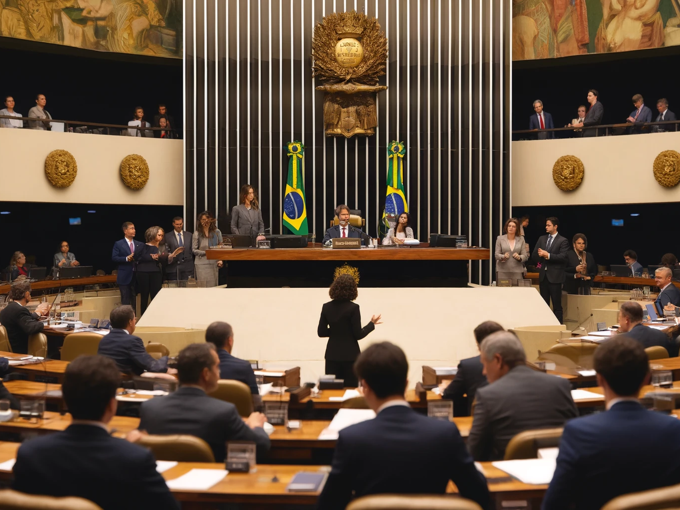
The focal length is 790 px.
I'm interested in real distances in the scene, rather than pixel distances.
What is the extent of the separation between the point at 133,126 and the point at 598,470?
12679 mm

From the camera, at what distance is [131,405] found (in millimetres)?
4637

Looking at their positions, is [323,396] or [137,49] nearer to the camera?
[323,396]

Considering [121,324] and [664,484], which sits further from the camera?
[121,324]

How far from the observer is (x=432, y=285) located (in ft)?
30.9

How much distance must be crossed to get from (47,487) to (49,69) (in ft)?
49.0

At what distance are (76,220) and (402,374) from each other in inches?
582

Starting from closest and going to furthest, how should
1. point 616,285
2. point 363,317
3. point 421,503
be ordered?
point 421,503
point 363,317
point 616,285

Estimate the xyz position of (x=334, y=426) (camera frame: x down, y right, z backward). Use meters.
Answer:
(0.83, -0.03, -3.81)

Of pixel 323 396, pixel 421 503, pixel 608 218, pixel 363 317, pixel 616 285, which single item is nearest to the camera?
pixel 421 503

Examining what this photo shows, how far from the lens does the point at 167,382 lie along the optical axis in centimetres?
460

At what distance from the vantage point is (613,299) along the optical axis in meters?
11.4

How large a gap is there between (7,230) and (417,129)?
8263mm

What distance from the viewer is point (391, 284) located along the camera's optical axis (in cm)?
939

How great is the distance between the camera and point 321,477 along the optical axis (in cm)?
300

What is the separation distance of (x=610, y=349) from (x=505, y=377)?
77 cm

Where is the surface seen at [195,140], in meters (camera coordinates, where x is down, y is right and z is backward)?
(-2.01, -2.55, -13.88)

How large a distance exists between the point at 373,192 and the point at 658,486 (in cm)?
1168

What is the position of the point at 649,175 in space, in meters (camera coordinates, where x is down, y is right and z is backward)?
(-1.36, 5.26, -13.35)

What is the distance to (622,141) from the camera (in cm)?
1356

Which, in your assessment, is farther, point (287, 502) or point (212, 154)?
point (212, 154)

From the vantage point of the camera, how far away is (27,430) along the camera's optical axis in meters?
3.88

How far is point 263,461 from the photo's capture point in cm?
397
